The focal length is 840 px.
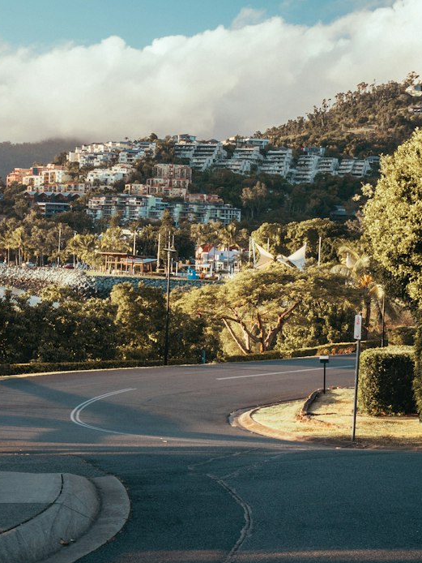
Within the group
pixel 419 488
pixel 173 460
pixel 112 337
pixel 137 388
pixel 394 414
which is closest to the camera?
pixel 419 488

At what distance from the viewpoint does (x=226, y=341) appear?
204 ft

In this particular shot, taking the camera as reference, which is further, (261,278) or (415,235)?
(261,278)

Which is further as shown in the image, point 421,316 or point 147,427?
point 147,427

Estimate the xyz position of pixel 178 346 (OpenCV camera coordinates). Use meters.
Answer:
(-1.99, 3.96, 51.99)

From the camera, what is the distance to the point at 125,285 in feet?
167

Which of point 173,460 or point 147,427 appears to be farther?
point 147,427

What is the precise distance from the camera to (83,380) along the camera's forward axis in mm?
33355

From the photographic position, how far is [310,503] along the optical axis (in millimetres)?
8509

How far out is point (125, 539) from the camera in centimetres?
706

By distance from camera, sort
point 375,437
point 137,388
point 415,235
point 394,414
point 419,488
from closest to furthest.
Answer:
1. point 419,488
2. point 415,235
3. point 375,437
4. point 394,414
5. point 137,388

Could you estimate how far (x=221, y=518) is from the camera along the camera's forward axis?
7910mm

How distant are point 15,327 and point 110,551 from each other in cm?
4167

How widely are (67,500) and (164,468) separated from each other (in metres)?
3.78

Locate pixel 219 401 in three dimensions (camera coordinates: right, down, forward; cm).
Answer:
(29, 389, 2776)

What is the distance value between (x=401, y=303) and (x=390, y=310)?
37975 millimetres

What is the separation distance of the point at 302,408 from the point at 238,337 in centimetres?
3532

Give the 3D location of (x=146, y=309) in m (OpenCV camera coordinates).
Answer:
(-3.87, 1.63, 50.28)

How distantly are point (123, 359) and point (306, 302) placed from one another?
13682mm

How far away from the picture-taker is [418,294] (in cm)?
1623

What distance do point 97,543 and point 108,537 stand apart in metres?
0.23

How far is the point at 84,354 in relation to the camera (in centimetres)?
4843

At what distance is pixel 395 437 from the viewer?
1894cm
